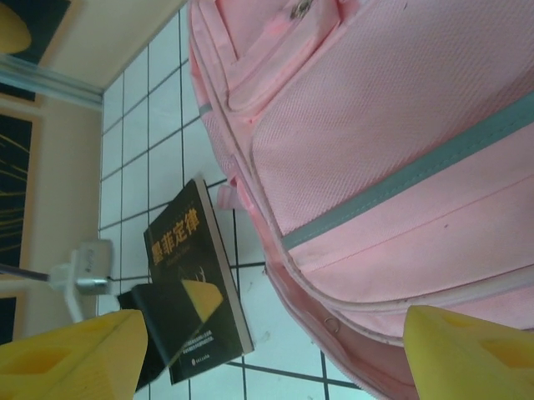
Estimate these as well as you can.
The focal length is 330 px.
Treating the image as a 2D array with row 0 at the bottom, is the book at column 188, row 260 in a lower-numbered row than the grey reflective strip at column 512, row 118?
Yes
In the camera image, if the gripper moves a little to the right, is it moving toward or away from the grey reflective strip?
Toward
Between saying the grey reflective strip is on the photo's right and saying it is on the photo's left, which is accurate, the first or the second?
The first
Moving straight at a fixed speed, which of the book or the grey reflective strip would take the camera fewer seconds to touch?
The grey reflective strip
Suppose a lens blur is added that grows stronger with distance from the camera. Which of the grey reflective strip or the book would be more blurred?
The book
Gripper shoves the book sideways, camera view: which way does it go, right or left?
Left
